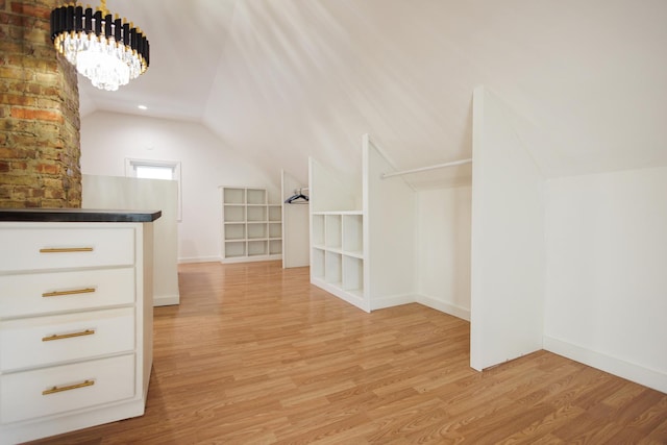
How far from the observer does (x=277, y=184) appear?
623 centimetres

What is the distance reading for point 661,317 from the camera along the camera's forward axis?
1502 mm

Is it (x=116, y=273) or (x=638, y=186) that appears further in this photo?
(x=638, y=186)

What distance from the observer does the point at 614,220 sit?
1.65 meters

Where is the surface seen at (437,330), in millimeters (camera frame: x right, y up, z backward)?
(796, -832, -2283)

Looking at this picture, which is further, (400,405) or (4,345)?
(400,405)

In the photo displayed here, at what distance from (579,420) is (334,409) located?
3.50 ft

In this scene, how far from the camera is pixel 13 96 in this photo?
168cm

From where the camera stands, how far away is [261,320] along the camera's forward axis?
256cm

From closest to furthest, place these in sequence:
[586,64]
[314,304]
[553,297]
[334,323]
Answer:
1. [586,64]
2. [553,297]
3. [334,323]
4. [314,304]

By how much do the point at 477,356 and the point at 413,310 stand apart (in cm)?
109

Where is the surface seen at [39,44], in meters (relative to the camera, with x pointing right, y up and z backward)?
(-1.72, 1.04, -1.74)

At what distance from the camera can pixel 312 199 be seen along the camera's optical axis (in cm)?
389

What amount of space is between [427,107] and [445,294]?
5.39 ft

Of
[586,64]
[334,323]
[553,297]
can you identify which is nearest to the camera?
[586,64]

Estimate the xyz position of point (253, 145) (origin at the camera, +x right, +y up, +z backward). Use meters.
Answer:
(-1.40, 1.36, -5.23)

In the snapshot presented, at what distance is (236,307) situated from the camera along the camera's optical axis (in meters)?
2.93

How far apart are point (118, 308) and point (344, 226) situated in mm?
2251

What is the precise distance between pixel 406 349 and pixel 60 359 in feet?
5.80

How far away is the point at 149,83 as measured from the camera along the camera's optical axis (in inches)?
157

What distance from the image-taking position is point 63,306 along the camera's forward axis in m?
1.15

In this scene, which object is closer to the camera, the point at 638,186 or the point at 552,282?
the point at 638,186

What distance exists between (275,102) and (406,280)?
2.50 m
